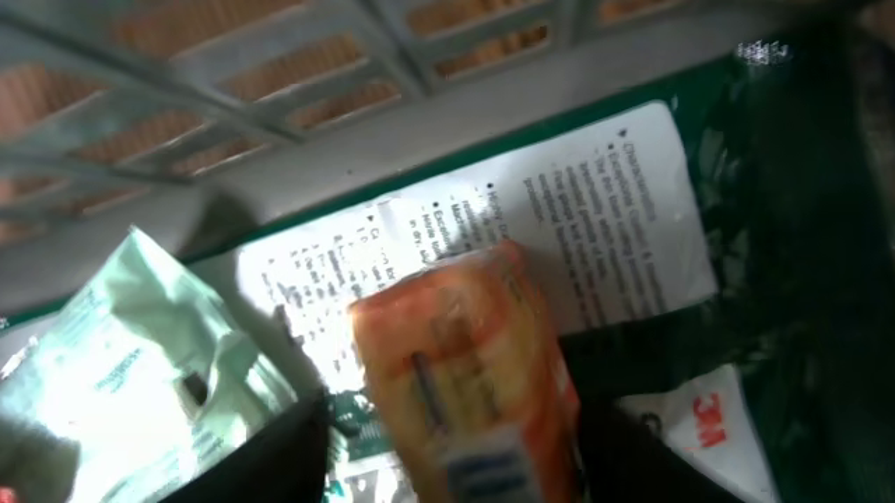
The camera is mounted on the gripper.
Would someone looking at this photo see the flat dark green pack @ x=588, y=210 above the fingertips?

yes

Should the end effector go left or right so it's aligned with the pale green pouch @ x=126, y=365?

left

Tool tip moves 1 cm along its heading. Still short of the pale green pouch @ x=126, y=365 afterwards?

yes

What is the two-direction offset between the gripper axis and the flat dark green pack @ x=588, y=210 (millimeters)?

right by 36 mm, then up by 31 mm

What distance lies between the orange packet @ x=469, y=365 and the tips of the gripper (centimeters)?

roughly 3.0 cm

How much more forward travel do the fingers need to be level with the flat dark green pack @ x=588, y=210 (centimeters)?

roughly 3.8 cm

